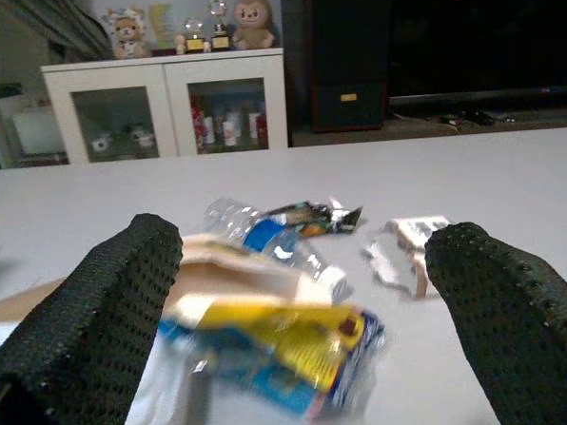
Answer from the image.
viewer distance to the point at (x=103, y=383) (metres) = 0.065
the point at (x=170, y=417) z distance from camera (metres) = 0.196
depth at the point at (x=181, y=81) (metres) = 1.116
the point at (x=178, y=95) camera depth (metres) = 1.131
